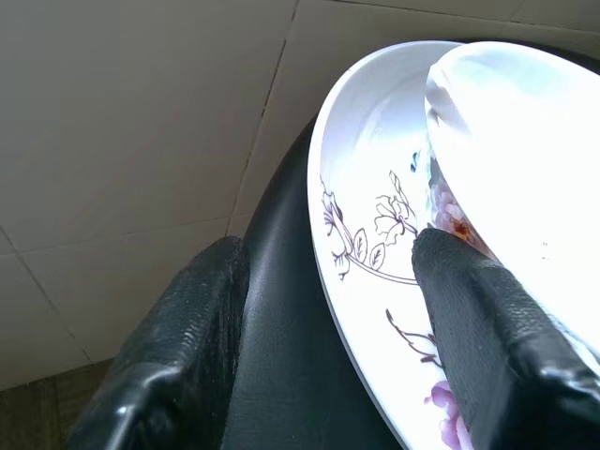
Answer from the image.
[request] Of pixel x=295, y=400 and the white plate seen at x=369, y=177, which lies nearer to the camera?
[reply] pixel x=295, y=400
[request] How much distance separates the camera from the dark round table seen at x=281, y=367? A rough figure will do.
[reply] 0.10 m
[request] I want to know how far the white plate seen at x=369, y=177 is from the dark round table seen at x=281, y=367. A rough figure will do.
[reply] 0.09 m
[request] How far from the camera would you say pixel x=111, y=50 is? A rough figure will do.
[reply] 0.21 m
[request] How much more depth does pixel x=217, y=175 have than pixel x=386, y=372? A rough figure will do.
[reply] 0.25 m
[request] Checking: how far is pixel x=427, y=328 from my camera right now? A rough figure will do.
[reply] 0.11 m
